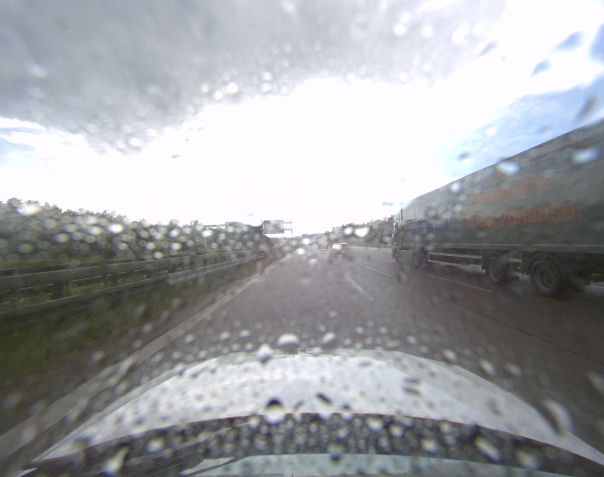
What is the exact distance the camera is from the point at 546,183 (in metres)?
7.19

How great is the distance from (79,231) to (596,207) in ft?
264

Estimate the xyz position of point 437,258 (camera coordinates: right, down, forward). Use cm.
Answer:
(693, 100, 1436)

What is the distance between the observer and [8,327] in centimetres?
370

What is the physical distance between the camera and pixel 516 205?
26.7 feet

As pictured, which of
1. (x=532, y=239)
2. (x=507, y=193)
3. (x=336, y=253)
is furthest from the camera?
(x=336, y=253)

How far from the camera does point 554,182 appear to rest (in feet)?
22.8

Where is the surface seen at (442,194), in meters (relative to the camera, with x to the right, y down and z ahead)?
(6.58, -2.03, 13.12)

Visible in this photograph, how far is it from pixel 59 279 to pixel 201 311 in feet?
8.26

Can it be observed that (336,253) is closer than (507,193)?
No

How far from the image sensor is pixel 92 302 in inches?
200

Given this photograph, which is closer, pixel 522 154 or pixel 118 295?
pixel 118 295

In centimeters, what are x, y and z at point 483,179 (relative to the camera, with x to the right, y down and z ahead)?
(639, -205, 985)

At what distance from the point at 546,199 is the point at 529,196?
0.64 m

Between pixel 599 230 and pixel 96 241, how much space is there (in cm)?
8046

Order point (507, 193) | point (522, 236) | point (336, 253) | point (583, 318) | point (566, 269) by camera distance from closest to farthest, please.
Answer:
point (583, 318), point (566, 269), point (522, 236), point (507, 193), point (336, 253)

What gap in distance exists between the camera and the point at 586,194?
6.10m

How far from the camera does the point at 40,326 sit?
165 inches

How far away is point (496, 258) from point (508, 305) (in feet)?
10.6

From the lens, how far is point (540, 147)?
7372 millimetres

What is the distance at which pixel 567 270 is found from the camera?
651 centimetres

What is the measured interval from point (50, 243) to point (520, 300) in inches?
2917
